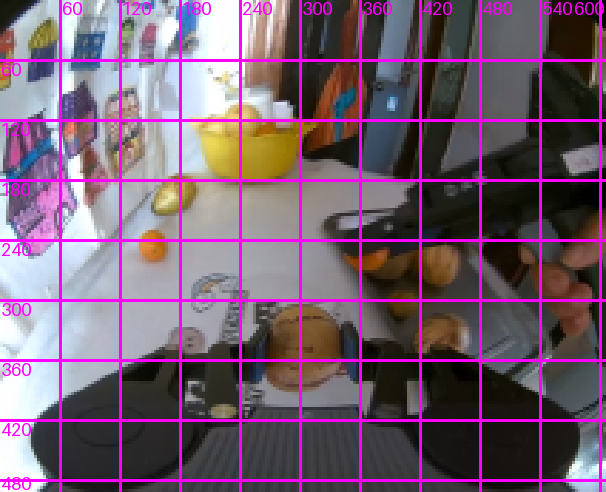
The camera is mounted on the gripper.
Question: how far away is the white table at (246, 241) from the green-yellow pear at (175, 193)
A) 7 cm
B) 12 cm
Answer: B

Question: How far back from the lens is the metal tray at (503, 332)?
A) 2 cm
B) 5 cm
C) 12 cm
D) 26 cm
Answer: D

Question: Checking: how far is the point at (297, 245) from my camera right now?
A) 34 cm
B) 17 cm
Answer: A

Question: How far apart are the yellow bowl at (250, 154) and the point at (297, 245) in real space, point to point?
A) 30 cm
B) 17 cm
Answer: B

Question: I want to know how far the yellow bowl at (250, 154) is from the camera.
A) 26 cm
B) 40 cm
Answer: B

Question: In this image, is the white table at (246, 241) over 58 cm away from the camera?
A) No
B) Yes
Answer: A

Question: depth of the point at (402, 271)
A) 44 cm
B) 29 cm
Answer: B

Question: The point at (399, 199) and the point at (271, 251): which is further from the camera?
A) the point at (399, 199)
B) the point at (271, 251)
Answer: A

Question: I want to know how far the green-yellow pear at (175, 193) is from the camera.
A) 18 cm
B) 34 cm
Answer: B

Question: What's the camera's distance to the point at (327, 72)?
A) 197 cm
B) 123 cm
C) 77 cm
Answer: C

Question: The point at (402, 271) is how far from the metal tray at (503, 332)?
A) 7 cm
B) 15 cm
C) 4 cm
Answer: B

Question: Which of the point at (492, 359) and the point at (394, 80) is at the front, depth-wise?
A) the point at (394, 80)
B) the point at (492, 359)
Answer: B

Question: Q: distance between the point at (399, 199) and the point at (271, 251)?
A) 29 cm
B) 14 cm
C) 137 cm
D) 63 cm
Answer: A

